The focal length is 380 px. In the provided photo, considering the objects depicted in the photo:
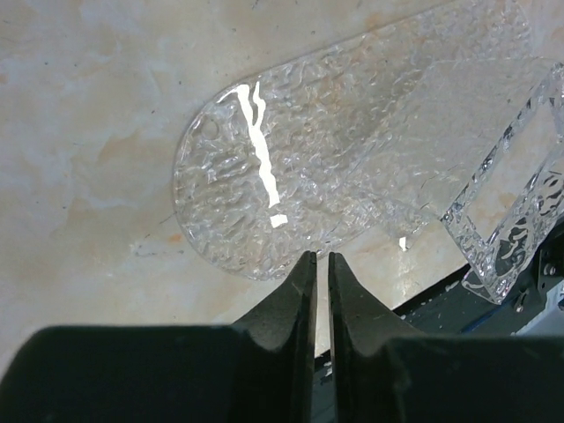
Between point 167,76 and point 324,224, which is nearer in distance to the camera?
point 167,76

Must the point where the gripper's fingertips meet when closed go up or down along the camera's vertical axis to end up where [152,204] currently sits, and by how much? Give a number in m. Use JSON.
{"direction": "up", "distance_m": 0.023}

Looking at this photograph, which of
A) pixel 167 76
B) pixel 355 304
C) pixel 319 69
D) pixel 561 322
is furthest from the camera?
pixel 561 322

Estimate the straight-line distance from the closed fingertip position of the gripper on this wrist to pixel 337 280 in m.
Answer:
0.042

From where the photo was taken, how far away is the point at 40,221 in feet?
0.570

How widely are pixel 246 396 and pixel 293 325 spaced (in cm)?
4.7

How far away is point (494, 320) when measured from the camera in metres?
0.367

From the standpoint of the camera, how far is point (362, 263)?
268 mm

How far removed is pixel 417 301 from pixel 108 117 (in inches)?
10.27

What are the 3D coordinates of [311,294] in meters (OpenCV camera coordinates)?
(0.008, 0.022, 0.100)

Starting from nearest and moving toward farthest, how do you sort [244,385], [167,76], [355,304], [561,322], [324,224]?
[244,385], [355,304], [167,76], [324,224], [561,322]

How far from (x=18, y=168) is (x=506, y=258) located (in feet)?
0.783

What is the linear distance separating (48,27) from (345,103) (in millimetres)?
144

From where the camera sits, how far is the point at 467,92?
0.198m

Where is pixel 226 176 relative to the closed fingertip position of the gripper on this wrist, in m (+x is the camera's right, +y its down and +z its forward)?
(-0.045, -0.038, 0.056)

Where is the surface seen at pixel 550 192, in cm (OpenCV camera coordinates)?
(15.5, -1.1, 20.4)

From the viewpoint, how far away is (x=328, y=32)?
20.7 centimetres

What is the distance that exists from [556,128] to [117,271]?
0.781 feet

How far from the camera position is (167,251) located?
20.2 cm

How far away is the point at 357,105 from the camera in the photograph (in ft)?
0.746

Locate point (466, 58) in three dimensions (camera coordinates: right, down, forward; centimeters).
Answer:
(13.1, -10.9, 25.7)

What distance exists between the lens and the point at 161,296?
0.208 metres

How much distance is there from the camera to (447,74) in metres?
0.224

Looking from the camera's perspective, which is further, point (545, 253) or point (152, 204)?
point (545, 253)

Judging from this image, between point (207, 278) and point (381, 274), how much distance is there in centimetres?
13.2

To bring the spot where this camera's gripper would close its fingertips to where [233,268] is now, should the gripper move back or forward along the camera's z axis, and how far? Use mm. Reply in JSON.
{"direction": "forward", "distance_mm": 73}

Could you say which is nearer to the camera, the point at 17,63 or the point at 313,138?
the point at 17,63
